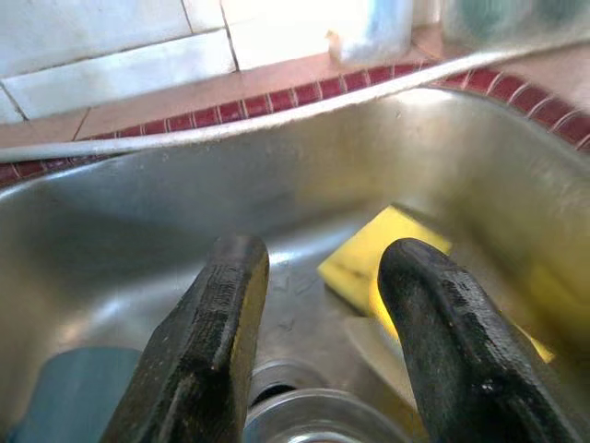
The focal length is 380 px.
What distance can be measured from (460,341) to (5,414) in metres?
0.315

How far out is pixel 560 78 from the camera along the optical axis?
0.231 m

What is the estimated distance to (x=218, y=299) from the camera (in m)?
0.068

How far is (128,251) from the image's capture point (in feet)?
1.034

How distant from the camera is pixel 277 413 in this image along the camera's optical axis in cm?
24.4

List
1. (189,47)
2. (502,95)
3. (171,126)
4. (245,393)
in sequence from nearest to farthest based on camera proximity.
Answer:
(245,393) → (502,95) → (171,126) → (189,47)

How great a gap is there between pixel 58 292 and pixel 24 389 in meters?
0.072

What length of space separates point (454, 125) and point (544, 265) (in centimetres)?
11.4

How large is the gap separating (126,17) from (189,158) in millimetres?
126

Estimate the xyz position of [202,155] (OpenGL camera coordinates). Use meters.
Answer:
(-0.071, 0.048, -0.276)

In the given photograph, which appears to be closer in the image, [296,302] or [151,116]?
[151,116]

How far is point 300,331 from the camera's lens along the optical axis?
1.011 feet

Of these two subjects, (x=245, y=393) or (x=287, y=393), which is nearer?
(x=245, y=393)

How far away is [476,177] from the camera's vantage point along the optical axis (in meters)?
0.278

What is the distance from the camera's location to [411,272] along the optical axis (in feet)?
0.284

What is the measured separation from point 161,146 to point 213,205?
6.4 cm

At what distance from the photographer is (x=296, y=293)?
1.092 ft

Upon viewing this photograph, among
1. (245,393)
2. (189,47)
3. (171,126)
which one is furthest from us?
(189,47)

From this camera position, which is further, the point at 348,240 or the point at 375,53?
the point at 348,240

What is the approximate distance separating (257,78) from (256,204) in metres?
0.105

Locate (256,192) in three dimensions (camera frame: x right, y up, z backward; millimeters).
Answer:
(-34, 23, -307)

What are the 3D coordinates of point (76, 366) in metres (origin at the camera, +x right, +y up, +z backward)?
(-0.143, -0.095, -0.238)

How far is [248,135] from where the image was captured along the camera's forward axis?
0.892ft
